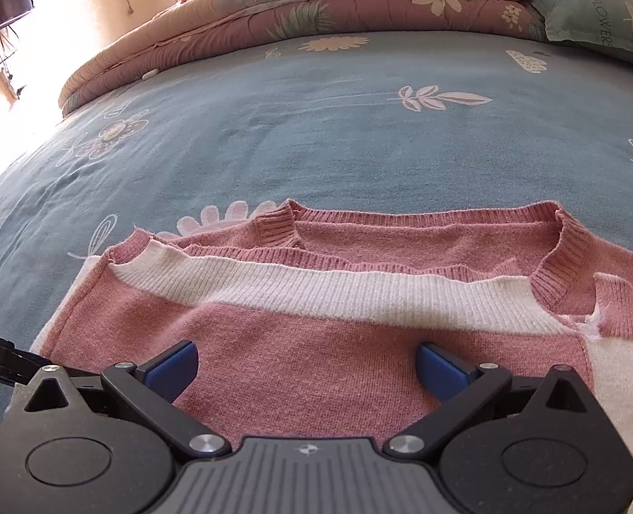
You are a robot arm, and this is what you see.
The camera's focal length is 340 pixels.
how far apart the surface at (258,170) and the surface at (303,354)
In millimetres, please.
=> 215
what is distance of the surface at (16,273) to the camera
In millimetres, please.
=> 292
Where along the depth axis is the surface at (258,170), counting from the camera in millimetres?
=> 312
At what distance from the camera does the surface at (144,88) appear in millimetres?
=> 718
